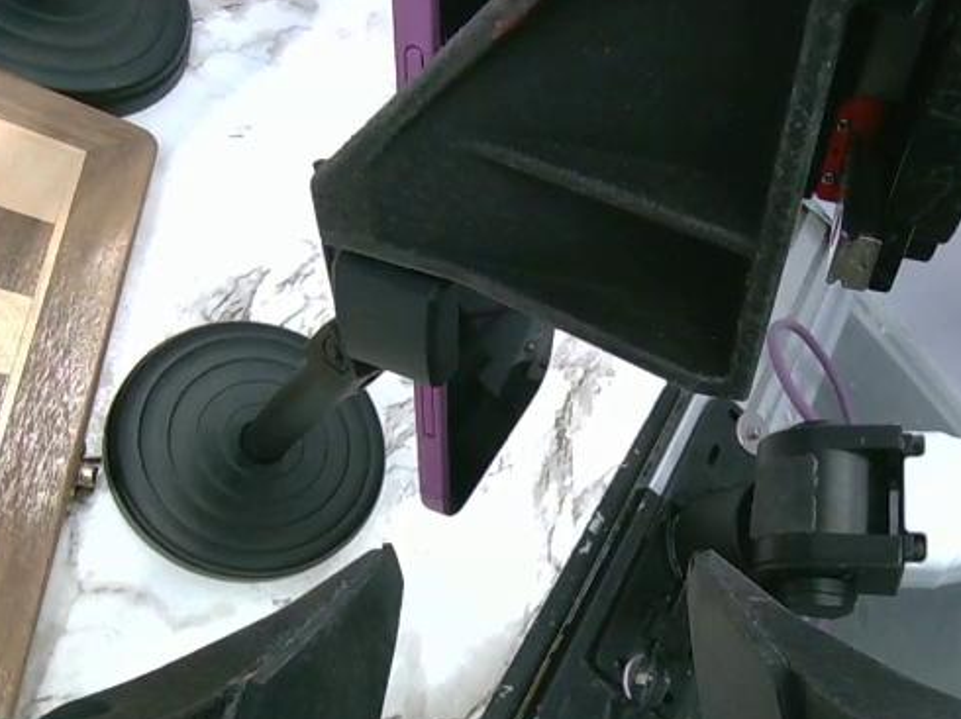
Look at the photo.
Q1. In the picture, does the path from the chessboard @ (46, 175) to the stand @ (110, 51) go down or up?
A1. up

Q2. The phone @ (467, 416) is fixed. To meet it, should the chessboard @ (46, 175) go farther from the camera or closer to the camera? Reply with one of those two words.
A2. closer

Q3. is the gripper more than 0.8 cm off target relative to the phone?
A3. yes

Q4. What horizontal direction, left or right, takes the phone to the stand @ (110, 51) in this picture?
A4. left

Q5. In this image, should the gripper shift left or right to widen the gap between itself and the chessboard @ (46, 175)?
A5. right

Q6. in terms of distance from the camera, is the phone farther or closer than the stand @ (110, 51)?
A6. closer

